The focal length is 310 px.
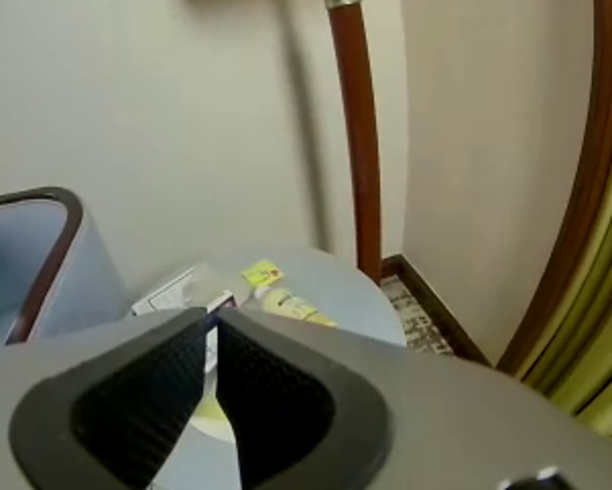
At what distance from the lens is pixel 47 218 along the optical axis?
0.671 m

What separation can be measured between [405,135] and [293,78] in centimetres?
43.4

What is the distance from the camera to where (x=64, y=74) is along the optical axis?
0.532m

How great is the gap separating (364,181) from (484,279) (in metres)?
0.468

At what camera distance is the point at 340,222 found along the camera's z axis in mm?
1123

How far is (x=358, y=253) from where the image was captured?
32.10 inches

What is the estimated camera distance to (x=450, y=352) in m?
1.066

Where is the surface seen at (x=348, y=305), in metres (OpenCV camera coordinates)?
(0.075, 0.106, 0.568)

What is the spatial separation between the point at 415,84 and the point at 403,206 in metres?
0.460

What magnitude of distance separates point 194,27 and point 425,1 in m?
0.605

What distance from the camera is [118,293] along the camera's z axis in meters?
0.867

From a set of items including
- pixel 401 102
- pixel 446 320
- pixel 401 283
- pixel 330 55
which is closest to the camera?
pixel 330 55

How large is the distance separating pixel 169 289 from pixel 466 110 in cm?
78.5

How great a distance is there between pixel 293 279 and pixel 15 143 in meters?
0.858

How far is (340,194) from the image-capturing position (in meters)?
1.047

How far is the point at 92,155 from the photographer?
0.692 meters

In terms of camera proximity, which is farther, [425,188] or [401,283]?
[401,283]

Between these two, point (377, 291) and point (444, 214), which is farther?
point (444, 214)

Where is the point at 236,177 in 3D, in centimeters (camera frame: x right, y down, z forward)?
(-20.2, -19.6, 88.5)

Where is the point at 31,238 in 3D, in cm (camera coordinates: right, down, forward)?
(-78.7, 3.4, 68.1)

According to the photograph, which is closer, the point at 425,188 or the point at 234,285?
the point at 234,285

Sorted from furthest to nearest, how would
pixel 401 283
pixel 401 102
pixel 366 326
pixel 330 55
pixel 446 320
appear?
1. pixel 401 283
2. pixel 446 320
3. pixel 401 102
4. pixel 330 55
5. pixel 366 326

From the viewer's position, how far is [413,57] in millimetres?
783
